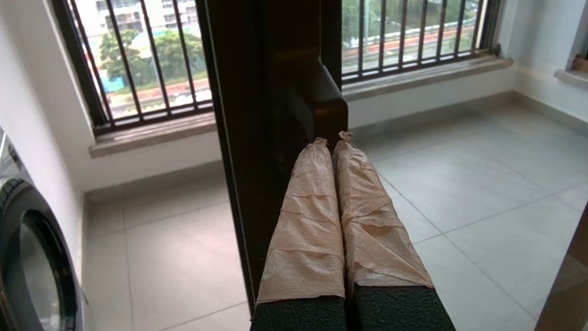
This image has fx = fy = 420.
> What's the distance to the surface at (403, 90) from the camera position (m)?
2.363 metres.
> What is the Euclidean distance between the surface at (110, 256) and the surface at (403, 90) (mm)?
1718 millimetres.
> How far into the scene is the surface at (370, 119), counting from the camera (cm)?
235.2 centimetres.
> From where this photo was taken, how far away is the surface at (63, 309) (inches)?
39.7 inches.
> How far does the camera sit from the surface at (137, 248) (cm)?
172.3 centimetres.
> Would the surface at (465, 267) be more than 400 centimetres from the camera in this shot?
No.
